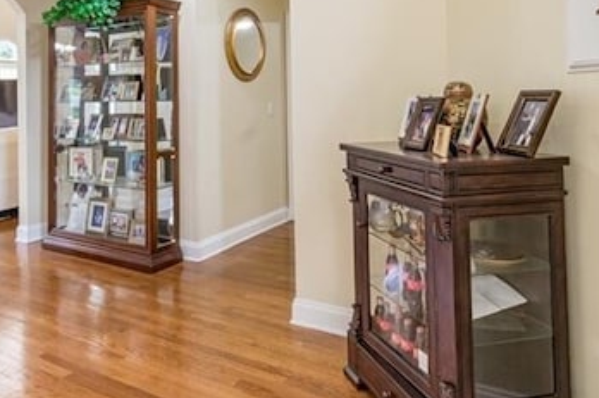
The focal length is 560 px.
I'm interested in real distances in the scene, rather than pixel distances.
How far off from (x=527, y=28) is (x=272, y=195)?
3.50 meters

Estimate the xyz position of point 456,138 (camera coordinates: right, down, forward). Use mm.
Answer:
(520, -209, 1988)

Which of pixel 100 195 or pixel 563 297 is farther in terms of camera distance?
pixel 100 195

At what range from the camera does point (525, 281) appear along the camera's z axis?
1.95 m

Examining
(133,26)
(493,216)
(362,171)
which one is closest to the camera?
(493,216)

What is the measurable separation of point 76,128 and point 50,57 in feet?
2.07

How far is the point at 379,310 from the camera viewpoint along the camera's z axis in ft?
7.59

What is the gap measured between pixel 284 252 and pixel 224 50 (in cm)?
167

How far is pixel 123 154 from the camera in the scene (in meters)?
4.27

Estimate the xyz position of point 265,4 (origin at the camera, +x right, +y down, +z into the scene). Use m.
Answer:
(-0.32, -1.79, 5.05)

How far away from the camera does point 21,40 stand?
4434mm

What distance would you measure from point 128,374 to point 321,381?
818mm

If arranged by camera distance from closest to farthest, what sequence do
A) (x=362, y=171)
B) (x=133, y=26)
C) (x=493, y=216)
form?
(x=493, y=216)
(x=362, y=171)
(x=133, y=26)

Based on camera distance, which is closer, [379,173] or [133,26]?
[379,173]

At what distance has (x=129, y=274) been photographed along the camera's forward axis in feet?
12.7

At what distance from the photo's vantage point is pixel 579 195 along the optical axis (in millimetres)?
1924

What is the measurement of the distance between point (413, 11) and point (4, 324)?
2575 mm

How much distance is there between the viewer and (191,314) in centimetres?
313

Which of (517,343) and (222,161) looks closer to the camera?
(517,343)

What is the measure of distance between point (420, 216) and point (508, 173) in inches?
11.8

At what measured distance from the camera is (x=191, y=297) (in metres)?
3.42

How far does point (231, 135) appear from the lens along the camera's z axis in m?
4.59

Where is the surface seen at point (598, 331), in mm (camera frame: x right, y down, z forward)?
(899, 400, 1910)
